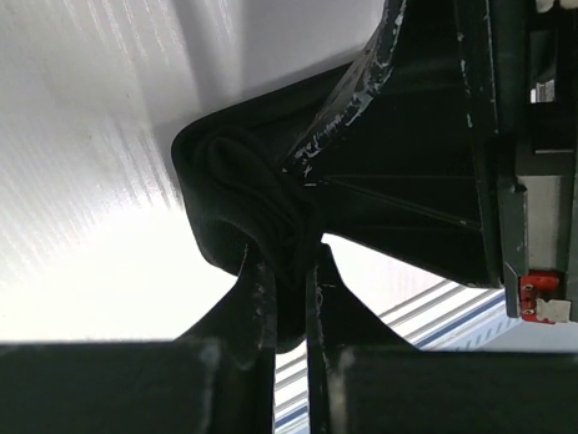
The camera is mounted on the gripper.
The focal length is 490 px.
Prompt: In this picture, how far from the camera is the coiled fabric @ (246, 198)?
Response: 0.140 m

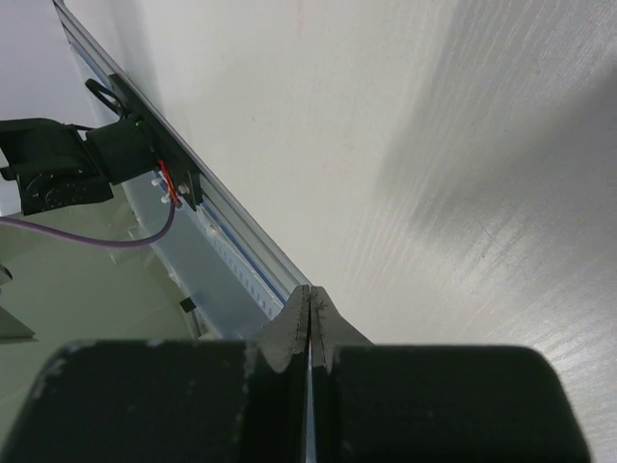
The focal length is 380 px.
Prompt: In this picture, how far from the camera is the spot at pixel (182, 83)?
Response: 0.297 m

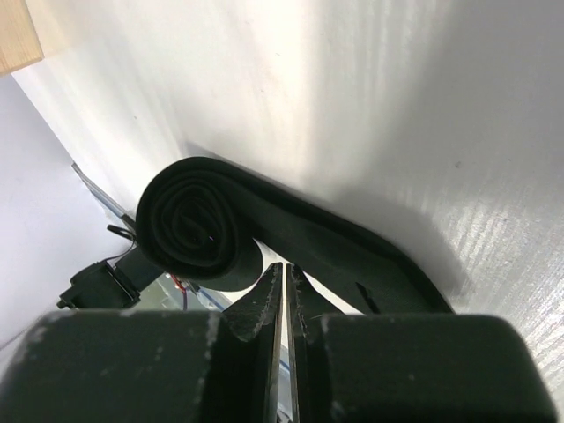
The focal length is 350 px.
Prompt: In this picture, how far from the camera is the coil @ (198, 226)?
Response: 0.213 m

